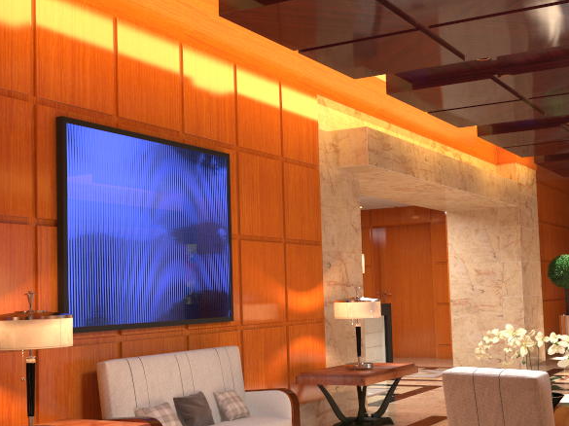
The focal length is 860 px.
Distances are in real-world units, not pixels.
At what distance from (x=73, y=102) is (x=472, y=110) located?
16.0ft

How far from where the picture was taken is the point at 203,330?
7.15 m

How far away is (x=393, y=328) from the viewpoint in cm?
1753

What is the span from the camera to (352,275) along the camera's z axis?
972 cm

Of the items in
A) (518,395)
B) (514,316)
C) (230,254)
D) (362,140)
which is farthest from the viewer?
(514,316)

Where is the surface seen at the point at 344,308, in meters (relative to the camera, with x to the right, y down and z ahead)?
(0.57, 0.91, 8.14)

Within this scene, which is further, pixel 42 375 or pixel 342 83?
pixel 342 83

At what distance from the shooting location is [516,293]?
14.6 meters

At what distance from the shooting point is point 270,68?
27.7ft

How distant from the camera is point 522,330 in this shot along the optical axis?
5471mm

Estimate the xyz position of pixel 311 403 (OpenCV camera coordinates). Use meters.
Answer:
(0.28, 1.93, 8.69)

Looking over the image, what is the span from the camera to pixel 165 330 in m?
6.69

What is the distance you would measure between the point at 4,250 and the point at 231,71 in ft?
10.1

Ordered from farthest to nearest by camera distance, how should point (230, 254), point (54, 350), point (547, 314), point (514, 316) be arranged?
point (547, 314) → point (514, 316) → point (230, 254) → point (54, 350)

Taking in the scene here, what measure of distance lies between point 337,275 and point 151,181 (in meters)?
3.34

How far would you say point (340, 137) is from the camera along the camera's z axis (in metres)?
9.63

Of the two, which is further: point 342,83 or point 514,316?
point 514,316

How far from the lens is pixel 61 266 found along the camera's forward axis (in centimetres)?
573

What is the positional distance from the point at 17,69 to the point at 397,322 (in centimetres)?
1297

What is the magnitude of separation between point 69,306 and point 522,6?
3.70 meters

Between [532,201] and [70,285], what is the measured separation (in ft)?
37.7

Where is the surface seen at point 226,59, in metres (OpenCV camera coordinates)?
(-0.52, -1.37, 7.75)

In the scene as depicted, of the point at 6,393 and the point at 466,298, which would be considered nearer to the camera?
the point at 6,393
